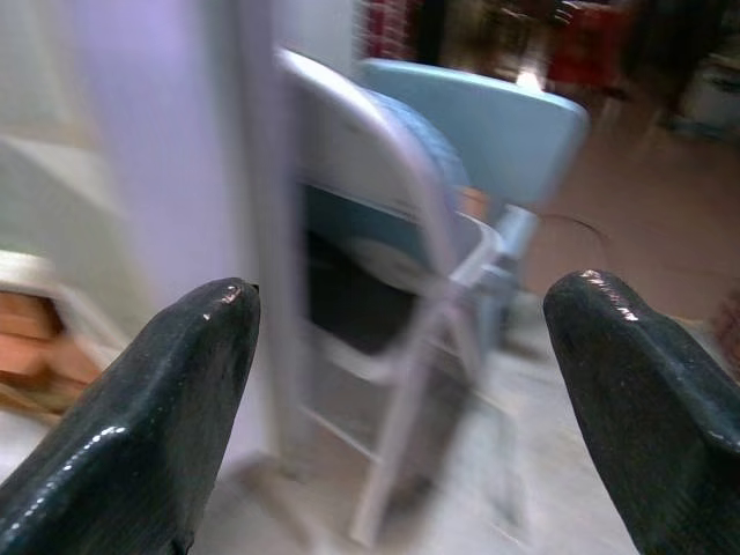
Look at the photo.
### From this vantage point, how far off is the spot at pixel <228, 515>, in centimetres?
roughly 81.8 cm

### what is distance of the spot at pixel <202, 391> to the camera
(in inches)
roughly 2.8 in

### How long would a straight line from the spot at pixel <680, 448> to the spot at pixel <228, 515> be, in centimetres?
roughly 90.6 cm

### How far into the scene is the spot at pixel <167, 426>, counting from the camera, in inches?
roughly 2.4 in

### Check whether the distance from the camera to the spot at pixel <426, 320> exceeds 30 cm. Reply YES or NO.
YES

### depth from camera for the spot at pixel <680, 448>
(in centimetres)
roughly 6.2 cm

